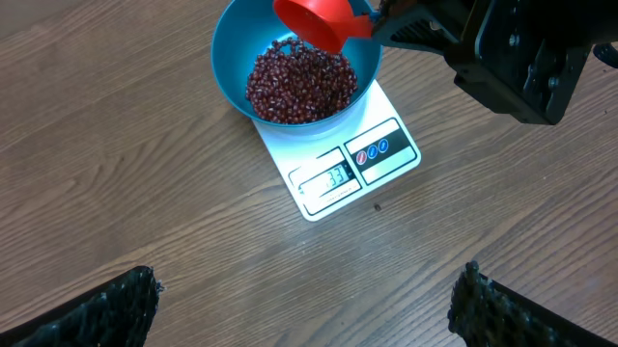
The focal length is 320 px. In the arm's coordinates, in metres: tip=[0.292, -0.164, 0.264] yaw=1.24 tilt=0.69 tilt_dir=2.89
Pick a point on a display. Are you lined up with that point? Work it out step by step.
Display: at (329, 179)
Going straight down, the gripper lands at: (324, 258)
Offset right in the image: about 0.006 m
Offset up in the image: about 0.089 m
Image right, in the arm's axes = (cos(yaw), sin(yaw)) = (cos(1.24), sin(1.24)) = (0.325, 0.946)
Image up, in the arm's axes = (-sin(yaw), cos(yaw)) = (-0.946, 0.325)
Move = offset right * image right + offset up * image up = 0.006 * (0.325, 0.946) + 0.089 * (-0.946, 0.325) = (-0.082, 0.035) m
Target = tip + move = (0.292, -0.164) + (-0.082, 0.035) = (0.210, -0.129) m
Length of the move = sqrt((-0.082)^2 + 0.035^2) = 0.089 m
Lined up (within 0.02 m)? 0.089 >= 0.02, so no
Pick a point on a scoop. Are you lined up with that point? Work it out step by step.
Scoop: at (321, 19)
Going straight down, the gripper lands at: (324, 258)
Offset right in the image: about 0.000 m
Offset up in the image: about 0.178 m
Image right, in the arm's axes = (cos(yaw), sin(yaw)) = (cos(1.24), sin(1.24)) = (0.325, 0.946)
Image up, in the arm's axes = (-sin(yaw), cos(yaw)) = (-0.946, 0.325)
Move = offset right * image right + offset up * image up = 0.000 * (0.325, 0.946) + 0.178 * (-0.946, 0.325) = (-0.168, 0.058) m
Target = tip + move = (0.292, -0.164) + (-0.168, 0.058) = (0.124, -0.106) m
Length of the move = sqrt((-0.168)^2 + 0.058^2) = 0.178 m
Lined up (within 0.02 m)? 0.178 >= 0.02, so no
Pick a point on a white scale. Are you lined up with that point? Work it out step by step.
White scale: at (340, 157)
Going straight down, the gripper lands at: (324, 258)
Offset right in the image: about 0.019 m
Offset up in the image: about 0.114 m
Image right, in the arm's axes = (cos(yaw), sin(yaw)) = (cos(1.24), sin(1.24)) = (0.325, 0.946)
Image up, in the arm's axes = (-sin(yaw), cos(yaw)) = (-0.946, 0.325)
Move = offset right * image right + offset up * image up = 0.019 * (0.325, 0.946) + 0.114 * (-0.946, 0.325) = (-0.102, 0.055) m
Target = tip + move = (0.292, -0.164) + (-0.102, 0.055) = (0.190, -0.109) m
Length of the move = sqrt((-0.102)^2 + 0.055^2) = 0.116 m
Lined up (within 0.02 m)? 0.116 >= 0.02, so no
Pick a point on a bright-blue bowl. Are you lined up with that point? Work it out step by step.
Bright-blue bowl: at (249, 25)
Going straight down, the gripper lands at: (324, 258)
Offset right in the image: about -0.082 m
Offset up in the image: about 0.253 m
Image right, in the arm's axes = (cos(yaw), sin(yaw)) = (cos(1.24), sin(1.24)) = (0.325, 0.946)
Image up, in the arm's axes = (-sin(yaw), cos(yaw)) = (-0.946, 0.325)
Move = offset right * image right + offset up * image up = -0.082 * (0.325, 0.946) + 0.253 * (-0.946, 0.325) = (-0.266, 0.005) m
Target = tip + move = (0.292, -0.164) + (-0.266, 0.005) = (0.026, -0.159) m
Length of the move = sqrt((-0.266)^2 + 0.005^2) = 0.266 m
Lined up (within 0.02 m)? 0.266 >= 0.02, so no
